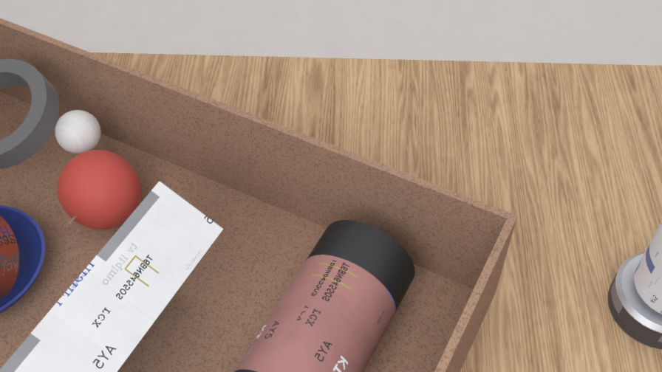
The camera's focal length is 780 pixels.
the ball at column 77, row 131 depth estimate: 72.5 centimetres
the surface at column 290, row 305 depth estimate: 61.5 centimetres
the ball at column 77, row 131 / the surface at column 37, row 173 distance: 11.5 centimetres
the surface at column 527, row 48 vs the surface at column 78, row 59 nearer: The surface at column 78, row 59
sensor-to-surface at column 37, row 173 distance: 80.9 centimetres
the surface at column 524, row 143 camera range: 83.0 centimetres
range the surface at column 78, row 59 to the surface at column 290, row 305: 33.4 centimetres
